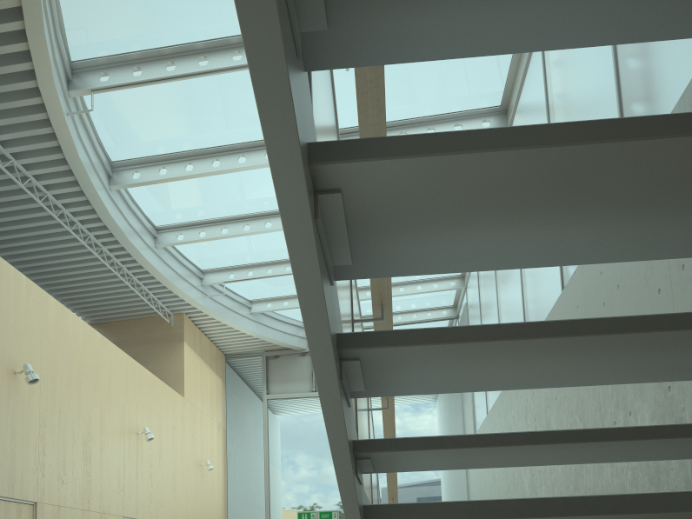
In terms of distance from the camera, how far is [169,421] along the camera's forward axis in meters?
10.7

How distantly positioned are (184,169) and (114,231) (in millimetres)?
1179

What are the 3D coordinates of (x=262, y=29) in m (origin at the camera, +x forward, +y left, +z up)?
(1.00, 0.10, 0.27)

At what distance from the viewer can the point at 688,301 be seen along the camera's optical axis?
3524 mm

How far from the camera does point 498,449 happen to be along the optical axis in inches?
79.2

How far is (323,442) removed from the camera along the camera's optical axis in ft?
46.6

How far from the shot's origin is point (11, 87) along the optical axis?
6561mm

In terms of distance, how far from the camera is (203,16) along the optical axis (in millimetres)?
6865

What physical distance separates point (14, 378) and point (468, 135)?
244 inches

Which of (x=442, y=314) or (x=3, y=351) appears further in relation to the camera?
(x=442, y=314)

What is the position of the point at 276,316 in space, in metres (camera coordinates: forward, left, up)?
(14.32, 1.32, -1.07)

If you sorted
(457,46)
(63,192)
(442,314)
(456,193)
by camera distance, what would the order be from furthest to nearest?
(442,314)
(63,192)
(456,193)
(457,46)

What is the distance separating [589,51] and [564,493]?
3238 millimetres

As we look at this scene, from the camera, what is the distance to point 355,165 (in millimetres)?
1237

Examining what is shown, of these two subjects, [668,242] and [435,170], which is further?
[668,242]

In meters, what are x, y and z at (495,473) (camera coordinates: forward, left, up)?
(9.77, -2.06, -2.86)

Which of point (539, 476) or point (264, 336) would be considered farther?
point (264, 336)

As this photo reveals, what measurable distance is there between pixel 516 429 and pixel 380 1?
754cm

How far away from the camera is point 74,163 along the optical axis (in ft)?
25.0

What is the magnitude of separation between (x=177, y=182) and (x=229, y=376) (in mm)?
6376

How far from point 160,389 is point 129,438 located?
1.55 meters

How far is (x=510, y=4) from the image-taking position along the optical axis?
3.86ft

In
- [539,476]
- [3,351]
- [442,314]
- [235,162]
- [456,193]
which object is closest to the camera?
[456,193]
